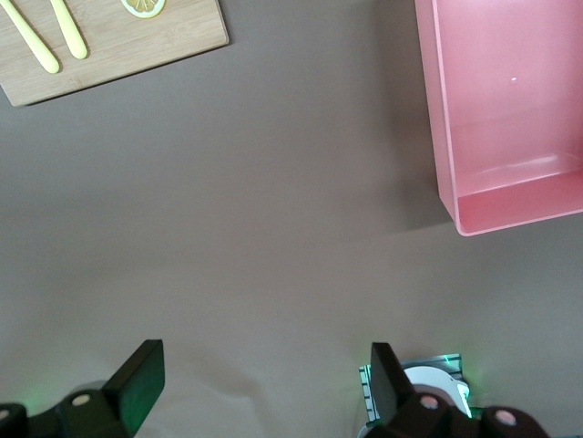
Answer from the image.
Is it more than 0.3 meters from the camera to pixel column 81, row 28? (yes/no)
yes
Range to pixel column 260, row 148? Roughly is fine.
Approximately 0.52 meters.
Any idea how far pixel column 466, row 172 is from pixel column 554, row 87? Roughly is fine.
Somewhere around 0.15 meters.
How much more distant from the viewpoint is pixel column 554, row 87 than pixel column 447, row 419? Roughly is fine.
Pixel column 554, row 87 sits 0.37 meters further back.
